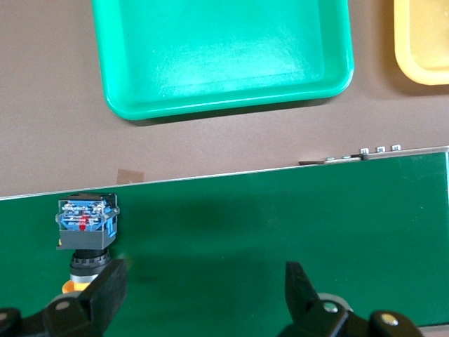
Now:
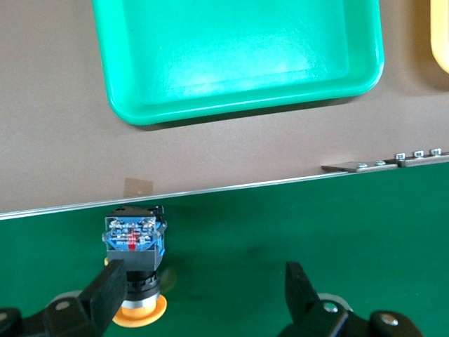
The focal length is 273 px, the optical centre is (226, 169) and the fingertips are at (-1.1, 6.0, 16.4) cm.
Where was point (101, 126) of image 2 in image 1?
[97, 121]
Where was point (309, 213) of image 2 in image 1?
[278, 200]
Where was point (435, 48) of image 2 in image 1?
[398, 55]
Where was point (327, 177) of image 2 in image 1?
[296, 168]
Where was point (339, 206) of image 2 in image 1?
[306, 194]
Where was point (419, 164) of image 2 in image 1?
[380, 157]
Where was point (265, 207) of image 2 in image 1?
[232, 195]
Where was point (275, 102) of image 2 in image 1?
[256, 101]
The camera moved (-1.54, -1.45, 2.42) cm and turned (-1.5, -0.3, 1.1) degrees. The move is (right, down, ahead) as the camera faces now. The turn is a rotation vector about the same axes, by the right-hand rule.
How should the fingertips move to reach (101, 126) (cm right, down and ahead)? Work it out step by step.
Same point in image 1: (97, 121)
Lens distortion: small
Corrected for the turn = (97, 121) rotated by (1.5, 0.3, -1.1) degrees = (97, 116)
Disparity in y = 116 − 126 = -10 px
Pixels from centre = 116 − 169 = -53 px
Depth = (focal length × move down − pixels from centre × move ahead) / disparity = (273 × (-1.45) − (-53) × 2.42) / (-10) = (-395.85 − (-128.26)) / (-10) = -267.59 / (-10) = 26.8 cm
Right of the camera ≈ -12.4 cm
Down from the camera ≈ -4.3 cm
Offset = (right, down, depth) − fingertips = (-12.4, -4.3, 26.8) − (-1.1, 6.0, 16.4) = (-11.3, -10.3, 10.4) cm
Between the fingers? no
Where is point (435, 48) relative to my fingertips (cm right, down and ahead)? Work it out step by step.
Same point in image 1: (398, 55)
Lens distortion: small
Corrected for the turn = (398, 55) rotated by (1.5, 0.3, -1.1) degrees = (400, 43)
Disparity in x = 400 − 435 = -35 px
Pixels from centre = 400 − 226 = 174 px
Depth = (focal length × move right − pixels from centre × move ahead) / disparity = (273 × (-1.54) − 174 × 2.42) / (-35) = (-420.42 − 421.08) / (-35) = -841.5 / (-35) = 24.0 cm
Right of the camera ≈ 18.6 cm
Down from the camera ≈ -10.8 cm
Offset = (right, down, depth) − fingertips = (18.6, -10.8, 24.0) − (-1.1, 6.0, 16.4) = (19.7, -16.8, 7.6) cm
Between the fingers? no
